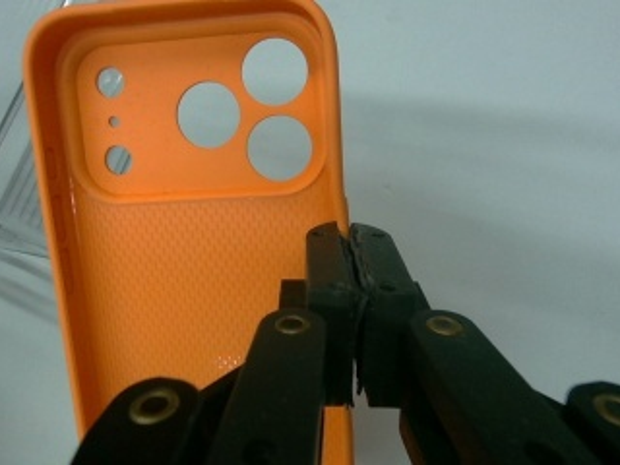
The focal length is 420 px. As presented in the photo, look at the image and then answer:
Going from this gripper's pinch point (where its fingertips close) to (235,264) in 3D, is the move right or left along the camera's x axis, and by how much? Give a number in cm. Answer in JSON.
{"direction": "left", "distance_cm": 2.7}

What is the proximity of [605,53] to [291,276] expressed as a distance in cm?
17.9

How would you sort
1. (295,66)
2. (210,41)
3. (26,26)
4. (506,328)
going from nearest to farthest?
(210,41) → (506,328) → (295,66) → (26,26)

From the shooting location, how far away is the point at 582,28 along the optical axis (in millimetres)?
188

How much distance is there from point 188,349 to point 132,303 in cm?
1.9

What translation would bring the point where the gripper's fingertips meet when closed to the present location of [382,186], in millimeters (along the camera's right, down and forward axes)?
(26, -28, 86)

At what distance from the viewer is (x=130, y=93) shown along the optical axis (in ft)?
0.32

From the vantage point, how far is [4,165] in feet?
0.94

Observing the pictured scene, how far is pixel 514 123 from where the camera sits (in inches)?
7.35

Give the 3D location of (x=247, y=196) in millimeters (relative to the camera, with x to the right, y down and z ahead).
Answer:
(-15, -8, 99)

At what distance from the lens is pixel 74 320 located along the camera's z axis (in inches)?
3.99

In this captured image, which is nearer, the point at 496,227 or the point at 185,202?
the point at 185,202

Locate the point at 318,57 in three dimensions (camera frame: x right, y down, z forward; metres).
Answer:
(0.002, -0.038, 0.091)

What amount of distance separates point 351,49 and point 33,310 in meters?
0.24

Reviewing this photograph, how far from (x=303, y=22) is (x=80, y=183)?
0.06 meters

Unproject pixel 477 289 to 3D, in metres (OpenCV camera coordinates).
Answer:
(0.069, 0.024, 0.174)

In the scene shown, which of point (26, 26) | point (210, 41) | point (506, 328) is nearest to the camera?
point (210, 41)

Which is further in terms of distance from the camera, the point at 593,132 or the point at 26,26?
the point at 26,26

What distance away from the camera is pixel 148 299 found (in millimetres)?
106

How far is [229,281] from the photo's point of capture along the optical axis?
103 millimetres

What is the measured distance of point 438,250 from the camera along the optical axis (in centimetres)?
18.3

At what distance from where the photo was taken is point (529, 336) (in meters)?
0.16

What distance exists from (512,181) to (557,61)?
60 millimetres

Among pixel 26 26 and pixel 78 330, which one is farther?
pixel 26 26

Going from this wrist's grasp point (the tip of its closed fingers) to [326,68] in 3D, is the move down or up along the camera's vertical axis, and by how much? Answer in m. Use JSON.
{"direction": "up", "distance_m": 0.040}

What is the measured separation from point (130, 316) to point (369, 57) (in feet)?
0.58

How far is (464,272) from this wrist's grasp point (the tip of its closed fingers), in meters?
0.09
